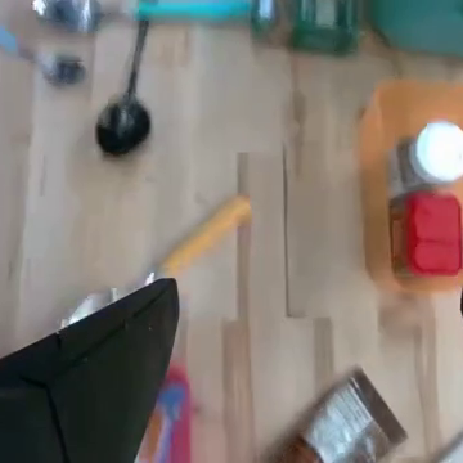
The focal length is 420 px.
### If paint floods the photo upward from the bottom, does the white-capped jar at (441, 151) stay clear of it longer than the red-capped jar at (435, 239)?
yes

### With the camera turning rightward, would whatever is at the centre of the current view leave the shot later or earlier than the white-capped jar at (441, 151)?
earlier

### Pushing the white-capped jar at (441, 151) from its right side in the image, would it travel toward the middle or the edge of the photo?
the middle

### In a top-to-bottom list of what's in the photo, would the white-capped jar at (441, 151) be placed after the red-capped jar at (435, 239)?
no

